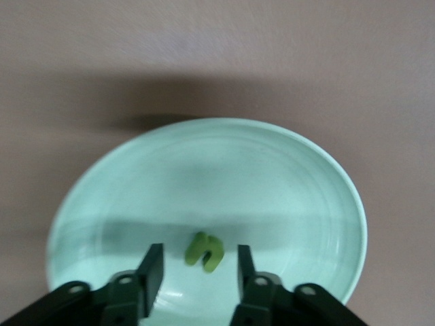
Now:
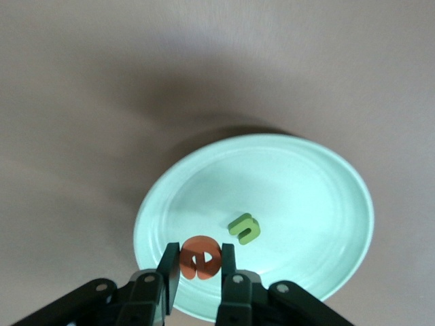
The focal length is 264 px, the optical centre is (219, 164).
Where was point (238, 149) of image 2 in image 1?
[143, 161]
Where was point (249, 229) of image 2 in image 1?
[210, 253]
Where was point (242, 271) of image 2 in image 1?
on the gripper
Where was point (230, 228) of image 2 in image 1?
[186, 258]
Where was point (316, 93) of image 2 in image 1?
[213, 55]
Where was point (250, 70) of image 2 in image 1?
[117, 60]
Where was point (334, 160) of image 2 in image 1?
[268, 130]
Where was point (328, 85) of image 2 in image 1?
[224, 40]
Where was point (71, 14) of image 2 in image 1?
out of view
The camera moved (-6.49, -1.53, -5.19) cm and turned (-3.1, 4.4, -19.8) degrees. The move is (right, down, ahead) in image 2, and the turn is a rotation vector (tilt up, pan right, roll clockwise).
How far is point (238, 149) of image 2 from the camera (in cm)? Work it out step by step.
In image 1: (143, 161)
Lens distortion: small
Without the rotation = (143, 161) rotated by (3.1, -4.4, 19.8) degrees = (129, 117)
Parallax in x = 129 − 238 = -109 px
Pixels from centre = 129 − 219 = -90 px
Depth = (focal length × move right − pixels from centre × move ahead) ÷ parallax = (264 × (-6.49) − (-90) × (-5.19)) ÷ (-109) = (-1713.36 − 467.1) ÷ (-109) = -2180.46 ÷ (-109) = 20.0 cm
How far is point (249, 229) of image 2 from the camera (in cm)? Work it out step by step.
In image 1: (210, 253)
Lens distortion: small
Without the rotation = (210, 253) rotated by (3.1, -4.4, 19.8) degrees = (163, 227)
Parallax in x = 163 − 249 = -86 px
Pixels from centre = 163 − 219 = -56 px
Depth = (focal length × move right − pixels from centre × move ahead) ÷ parallax = (264 × (-6.49) − (-56) × (-5.19)) ÷ (-86) = (-1713.36 − 290.64) ÷ (-86) = -2004 ÷ (-86) = 23.3 cm
